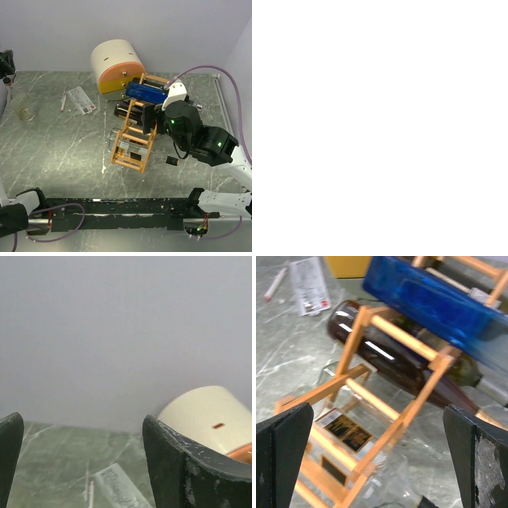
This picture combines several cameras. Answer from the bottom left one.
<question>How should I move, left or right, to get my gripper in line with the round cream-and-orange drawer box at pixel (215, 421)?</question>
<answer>Right</answer>
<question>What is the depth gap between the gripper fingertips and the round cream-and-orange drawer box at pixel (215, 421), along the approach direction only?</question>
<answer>About 189 millimeters</answer>
